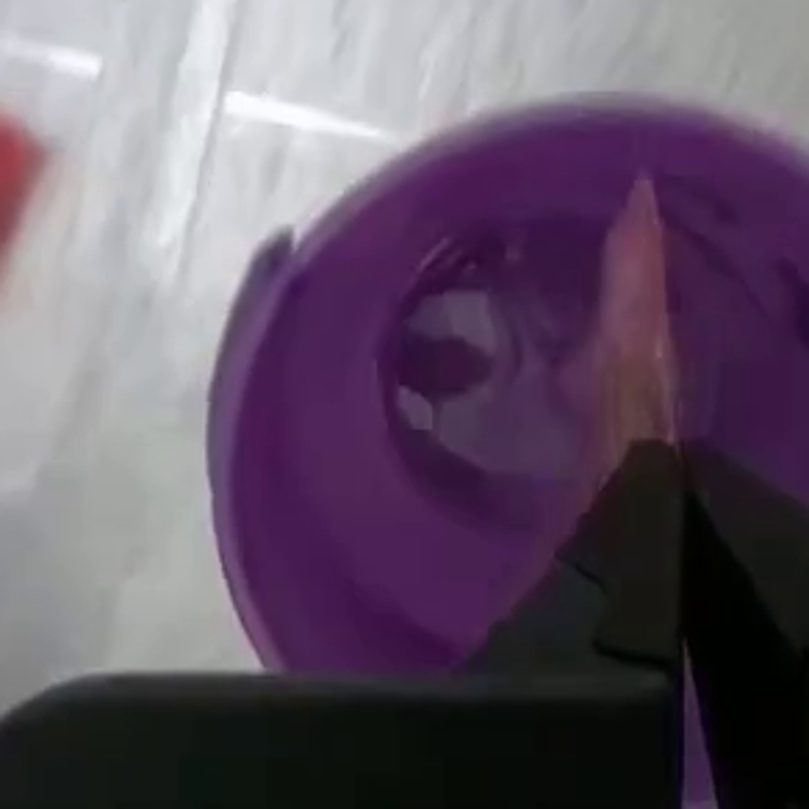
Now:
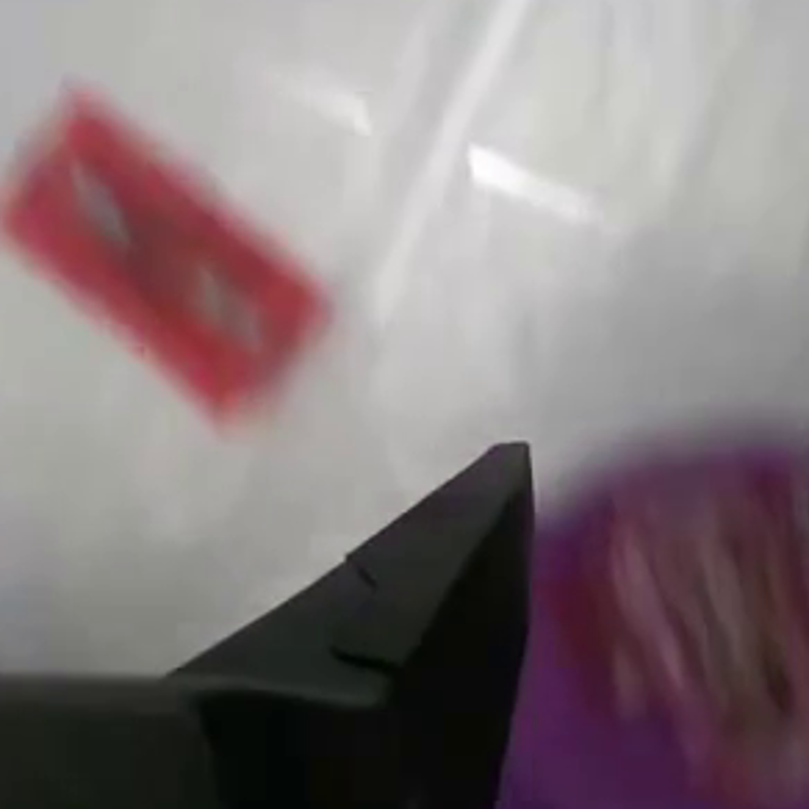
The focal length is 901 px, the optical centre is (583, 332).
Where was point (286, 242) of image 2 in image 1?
out of view
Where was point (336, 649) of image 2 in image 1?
on the gripper
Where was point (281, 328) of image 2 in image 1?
out of view
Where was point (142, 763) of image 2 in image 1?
on the gripper
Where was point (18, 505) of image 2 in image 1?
out of view
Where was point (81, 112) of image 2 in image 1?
out of view
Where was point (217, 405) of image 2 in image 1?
out of view
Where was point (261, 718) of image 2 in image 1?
on the gripper
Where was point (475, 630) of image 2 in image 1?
on the gripper
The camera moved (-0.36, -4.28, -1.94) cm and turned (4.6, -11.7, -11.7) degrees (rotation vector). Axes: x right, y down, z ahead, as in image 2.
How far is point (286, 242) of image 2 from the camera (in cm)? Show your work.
In image 1: out of view, so can't triangulate
Depth by eye ≈ 30.1 cm
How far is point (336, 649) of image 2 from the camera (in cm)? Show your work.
In image 1: it moves with the camera, so can't triangulate
Depth by eye ≈ 5.9 cm
